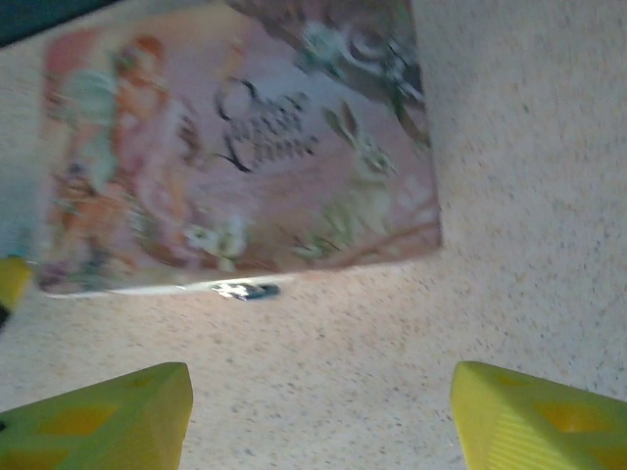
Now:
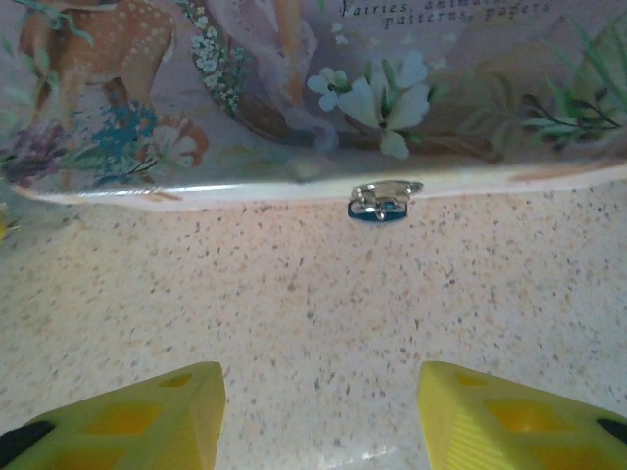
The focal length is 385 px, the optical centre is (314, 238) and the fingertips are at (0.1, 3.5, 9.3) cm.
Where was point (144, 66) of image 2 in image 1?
[105, 227]
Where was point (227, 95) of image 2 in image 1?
[146, 241]
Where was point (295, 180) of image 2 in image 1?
[178, 284]
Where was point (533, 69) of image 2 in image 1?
[295, 222]
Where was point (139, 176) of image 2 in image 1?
[101, 284]
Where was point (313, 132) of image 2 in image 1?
[187, 259]
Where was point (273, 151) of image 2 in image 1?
[167, 270]
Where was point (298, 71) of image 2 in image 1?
[180, 228]
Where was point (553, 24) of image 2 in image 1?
[305, 198]
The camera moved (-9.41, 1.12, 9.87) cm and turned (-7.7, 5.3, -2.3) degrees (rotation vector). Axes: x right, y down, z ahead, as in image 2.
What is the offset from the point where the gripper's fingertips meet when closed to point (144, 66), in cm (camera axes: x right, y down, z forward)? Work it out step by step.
In image 1: (105, 227)
Lens distortion: small
Corrected for the turn = (105, 227) rotated by (7.7, -5.3, 2.3) degrees = (54, 163)
Shift in y = 163 - 66 = 97 px
Pixels from centre = 163 - 238 = -75 px
Depth = (focal length * move down - pixels from centre * move ahead) / shift = (385 * 1.12 - (-75) * 9.87) / 97 = (431.2 - (-740.25)) / 97 = 1171.45 / 97 = 12.1 cm
Right of the camera = (x - centre x) * depth / focal length = (144 - 314) * 12.1 / 385 = -5.3 cm
Down from the camera = (y - centre y) * depth / focal length = (66 - 238) * 12.1 / 385 = -5.4 cm
Offset = (right, down, depth) - fingertips = (-5.3, -5.4, 12.1) - (0.1, 3.5, 9.3) = (-5.4, -8.9, 2.8) cm
Between the fingers? no
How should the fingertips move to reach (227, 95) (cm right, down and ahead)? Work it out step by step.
In image 1: (146, 241)
Lens distortion: small
Corrected for the turn = (146, 241) rotated by (7.7, -5.3, 2.3) degrees = (101, 180)
Shift in x = 101 - 227 = -126 px
Pixels from centre = 101 - 314 = -213 px
Depth = (focal length * move right - pixels from centre * move ahead) / shift = (385 * (-9.41) - (-213) * 9.87) / (-126) = (-3622.85 - (-2102.31)) / (-126) = -1520.54 / (-126) = 12.1 cm
Right of the camera = (x - centre x) * depth / focal length = (227 - 314) * 12.1 / 385 = -2.7 cm
Down from the camera = (y - centre y) * depth / focal length = (95 - 238) * 12.1 / 385 = -4.5 cm
Offset = (right, down, depth) - fingertips = (-2.7, -4.5, 12.1) - (0.1, 3.5, 9.3) = (-2.8, -8.0, 2.8) cm
Between the fingers? no
